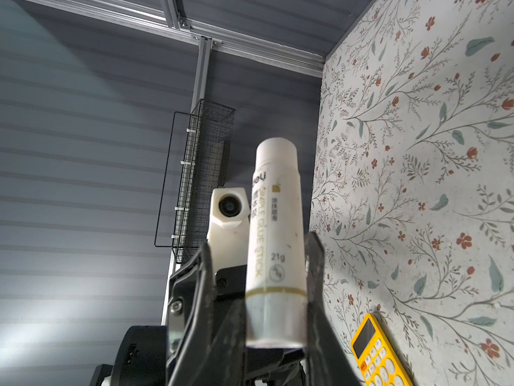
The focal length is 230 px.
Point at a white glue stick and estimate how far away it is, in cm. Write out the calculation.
Position in the image: (275, 229)
Endpoints: (276, 137), (276, 348)
Size in pixels = 348 − 137 = 211 px
Physical size ≈ 8.3 cm
Distance = focal length × physical size ÷ size in pixels = 230 × 8.3 ÷ 211 = 9.0 cm
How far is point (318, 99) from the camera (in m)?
0.81
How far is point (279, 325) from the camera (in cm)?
7.3
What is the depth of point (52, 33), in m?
0.63
